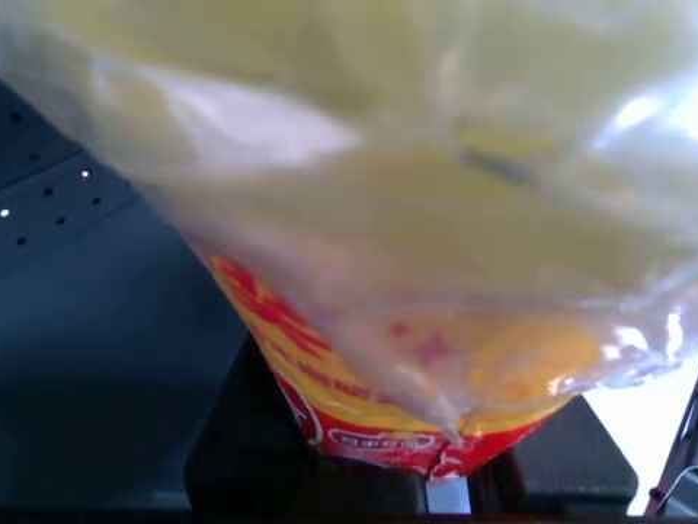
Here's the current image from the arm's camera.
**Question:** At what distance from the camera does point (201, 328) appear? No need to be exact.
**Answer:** 305 millimetres

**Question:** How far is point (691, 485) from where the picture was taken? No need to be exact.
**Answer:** 414 millimetres

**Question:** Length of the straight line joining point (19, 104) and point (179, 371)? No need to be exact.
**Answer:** 168 millimetres

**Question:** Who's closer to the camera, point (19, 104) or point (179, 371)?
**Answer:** point (19, 104)

